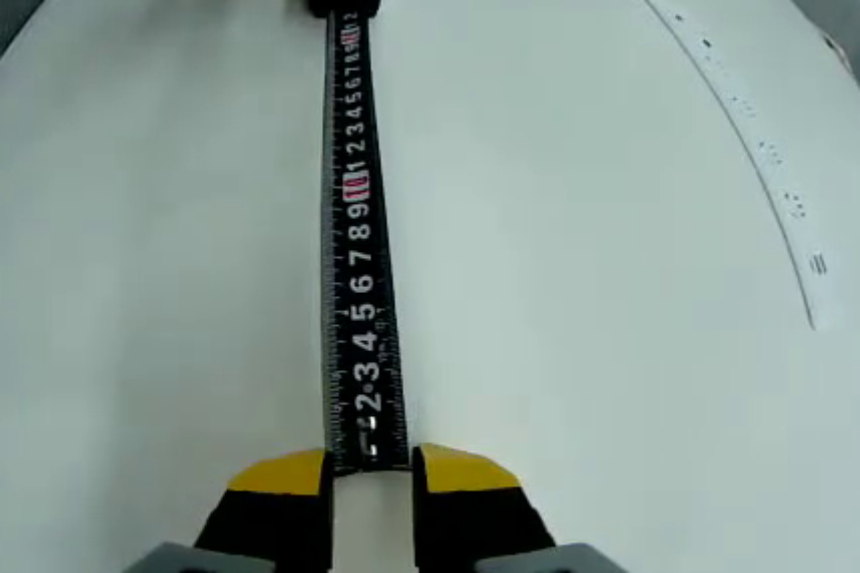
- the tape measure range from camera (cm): 13.3
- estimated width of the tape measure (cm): 2.3
